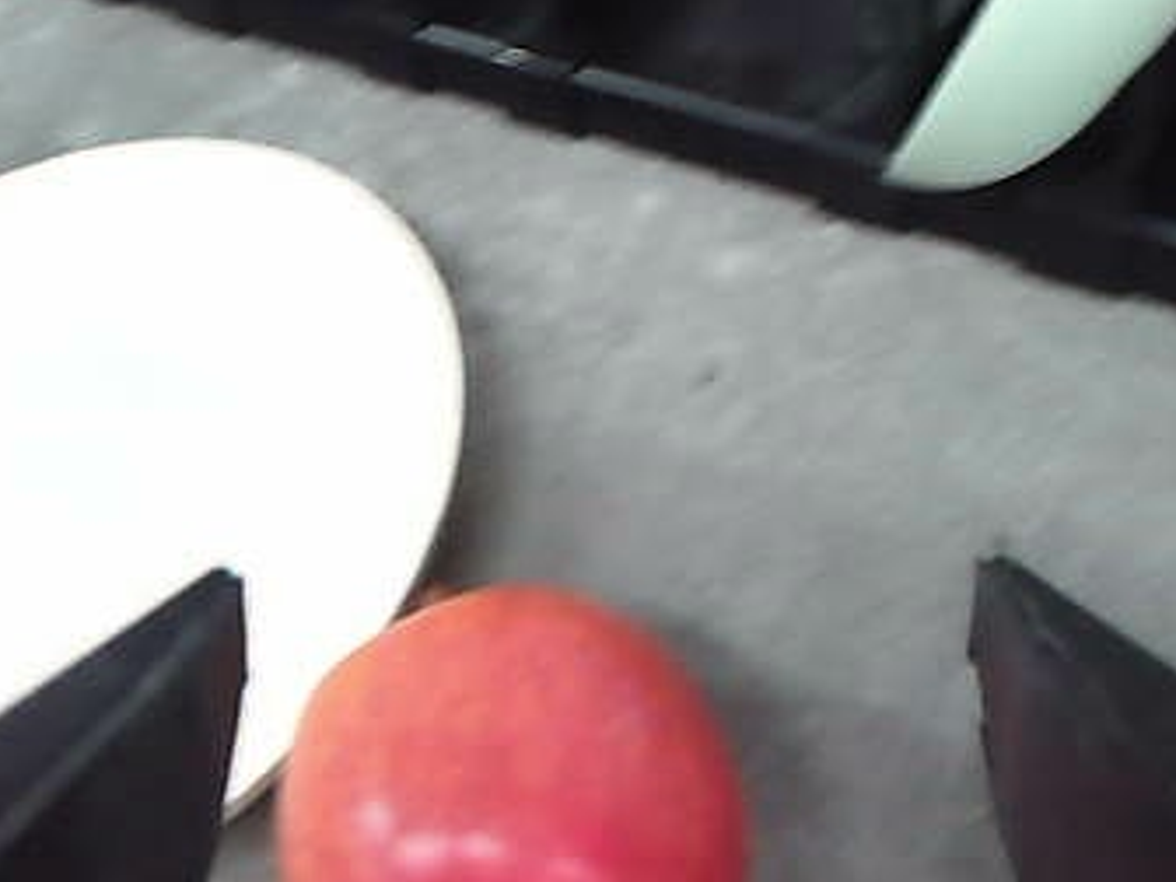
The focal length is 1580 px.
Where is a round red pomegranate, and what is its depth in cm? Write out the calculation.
Pixel: (509, 803)
Endpoints: (281, 834), (743, 834)
Span in pixels = 743 − 281 = 462 px
Real span ≈ 7.3 cm
Depth = focal length × real span ÷ span in pixels = 1580 × 7.3 ÷ 462 = 25.0 cm
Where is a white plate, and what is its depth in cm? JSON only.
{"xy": [134, 365], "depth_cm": 40.5}
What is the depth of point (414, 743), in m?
0.242
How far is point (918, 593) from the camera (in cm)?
31.7
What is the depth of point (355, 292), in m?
0.385
